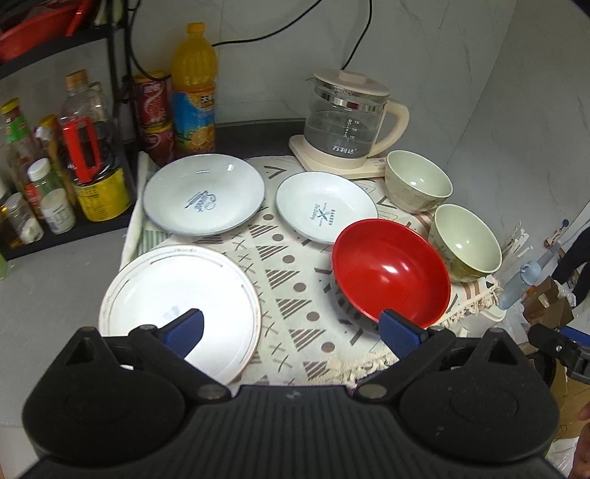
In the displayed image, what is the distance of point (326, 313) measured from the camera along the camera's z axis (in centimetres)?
34.4

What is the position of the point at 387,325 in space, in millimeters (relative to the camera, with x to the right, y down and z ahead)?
(46, 38, 121)

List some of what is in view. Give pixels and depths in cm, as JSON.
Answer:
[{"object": "big plate", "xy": [177, 299], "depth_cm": 31.4}]

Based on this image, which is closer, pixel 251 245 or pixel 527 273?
pixel 251 245

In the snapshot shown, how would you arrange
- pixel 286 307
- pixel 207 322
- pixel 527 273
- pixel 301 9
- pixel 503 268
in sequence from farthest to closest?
pixel 503 268, pixel 527 273, pixel 301 9, pixel 286 307, pixel 207 322

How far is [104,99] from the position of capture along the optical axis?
0.269 m

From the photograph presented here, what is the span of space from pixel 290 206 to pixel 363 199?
130 millimetres

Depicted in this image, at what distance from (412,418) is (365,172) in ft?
1.729

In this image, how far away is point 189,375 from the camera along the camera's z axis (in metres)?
0.066

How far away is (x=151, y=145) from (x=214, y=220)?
0.201m

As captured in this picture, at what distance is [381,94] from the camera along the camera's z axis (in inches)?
15.98

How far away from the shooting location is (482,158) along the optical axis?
2.730ft

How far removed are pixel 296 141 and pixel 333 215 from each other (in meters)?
0.213

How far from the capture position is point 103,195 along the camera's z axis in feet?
1.049

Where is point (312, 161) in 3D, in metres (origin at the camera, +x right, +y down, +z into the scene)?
(0.041, -0.163, 0.515)

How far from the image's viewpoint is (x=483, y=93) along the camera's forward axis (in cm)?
72.6

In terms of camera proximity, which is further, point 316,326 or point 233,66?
point 233,66

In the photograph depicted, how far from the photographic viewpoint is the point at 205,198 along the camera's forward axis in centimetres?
43.6
